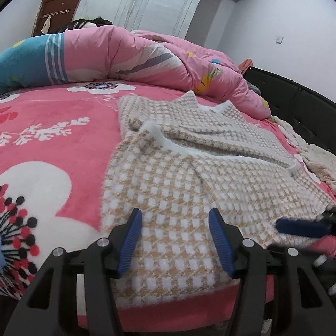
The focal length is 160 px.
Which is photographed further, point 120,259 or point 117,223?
point 117,223

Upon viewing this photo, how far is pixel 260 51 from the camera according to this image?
3.704ft

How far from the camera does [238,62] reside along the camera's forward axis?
1.555 metres

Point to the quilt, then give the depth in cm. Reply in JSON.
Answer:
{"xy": [126, 59], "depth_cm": 52.3}

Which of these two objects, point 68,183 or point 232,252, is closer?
point 232,252

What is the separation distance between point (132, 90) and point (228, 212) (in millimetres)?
519

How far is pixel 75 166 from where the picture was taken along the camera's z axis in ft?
0.517

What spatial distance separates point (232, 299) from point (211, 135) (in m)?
0.242

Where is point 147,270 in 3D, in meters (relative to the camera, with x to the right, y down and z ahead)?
(-0.015, 0.069, 0.090)

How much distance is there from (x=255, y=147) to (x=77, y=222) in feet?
0.972

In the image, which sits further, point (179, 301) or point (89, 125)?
point (89, 125)

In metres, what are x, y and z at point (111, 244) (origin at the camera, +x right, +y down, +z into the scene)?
(-0.031, 0.041, 0.076)

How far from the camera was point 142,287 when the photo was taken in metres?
0.080

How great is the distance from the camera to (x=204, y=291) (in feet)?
0.288

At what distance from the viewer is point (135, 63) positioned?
1.816 ft

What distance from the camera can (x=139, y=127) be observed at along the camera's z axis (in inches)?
7.99

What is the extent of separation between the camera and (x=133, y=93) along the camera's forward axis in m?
0.470

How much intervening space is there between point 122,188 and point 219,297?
0.131 metres
